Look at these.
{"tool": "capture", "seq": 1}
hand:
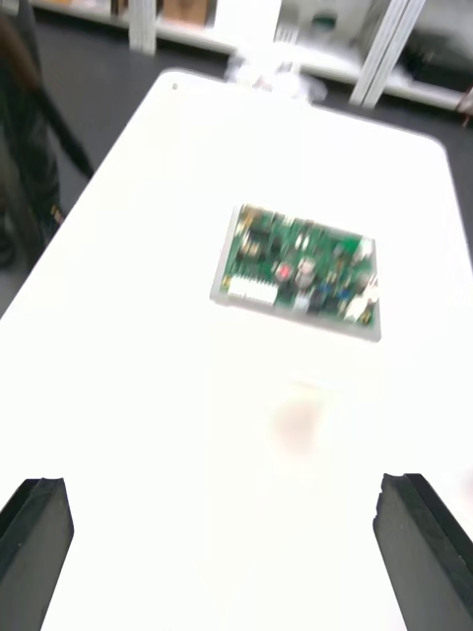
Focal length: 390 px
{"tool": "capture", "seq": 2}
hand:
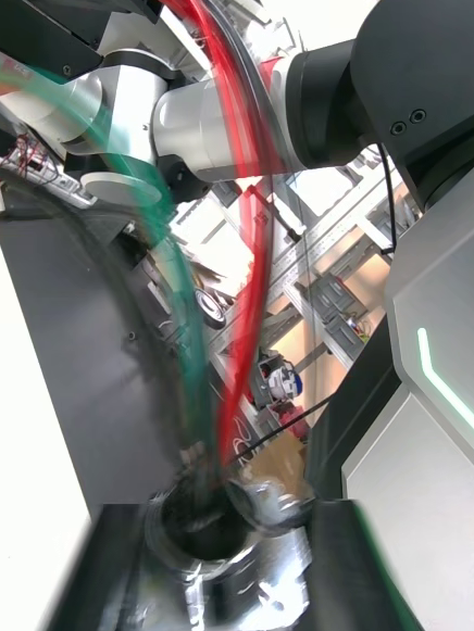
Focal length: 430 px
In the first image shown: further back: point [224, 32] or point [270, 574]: point [224, 32]
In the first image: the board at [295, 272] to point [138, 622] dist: 15.4 in
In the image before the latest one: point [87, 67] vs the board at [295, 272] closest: the board at [295, 272]
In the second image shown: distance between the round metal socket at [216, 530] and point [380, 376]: 6.9 in
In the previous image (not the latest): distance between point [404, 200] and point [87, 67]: 86.2 in
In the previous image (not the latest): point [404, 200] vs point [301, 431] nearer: point [301, 431]
